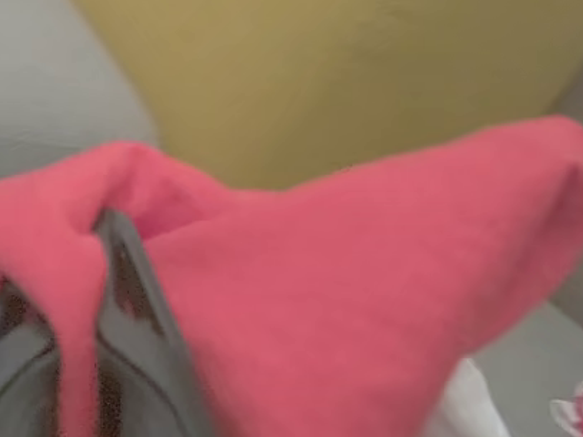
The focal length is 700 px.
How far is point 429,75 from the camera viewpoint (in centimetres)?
62.0

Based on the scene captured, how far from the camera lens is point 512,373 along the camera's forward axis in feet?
1.679

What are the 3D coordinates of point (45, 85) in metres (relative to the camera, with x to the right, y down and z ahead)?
(-0.196, -0.109, 0.543)

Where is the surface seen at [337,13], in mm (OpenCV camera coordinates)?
(35, -162, 578)

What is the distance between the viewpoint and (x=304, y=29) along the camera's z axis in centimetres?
59.4

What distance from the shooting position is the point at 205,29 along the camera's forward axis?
0.664 meters

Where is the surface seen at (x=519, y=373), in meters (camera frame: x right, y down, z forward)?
(0.141, 0.099, 0.519)

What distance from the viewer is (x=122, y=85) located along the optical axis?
655 millimetres

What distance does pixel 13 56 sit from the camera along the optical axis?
0.543 m

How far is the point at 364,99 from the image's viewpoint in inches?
23.99

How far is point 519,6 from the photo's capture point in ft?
2.056

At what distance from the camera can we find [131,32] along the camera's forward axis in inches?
29.24
